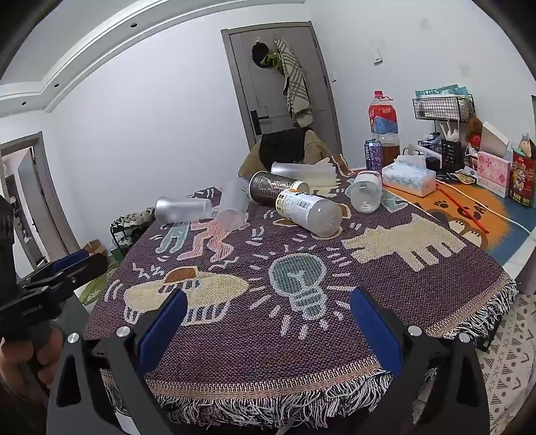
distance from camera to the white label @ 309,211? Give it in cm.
33.2
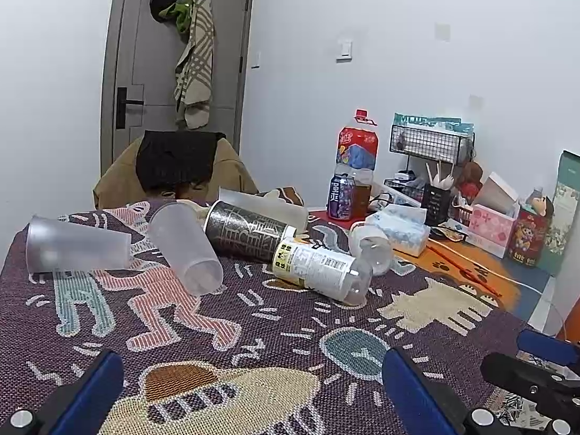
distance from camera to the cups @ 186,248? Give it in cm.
42.2
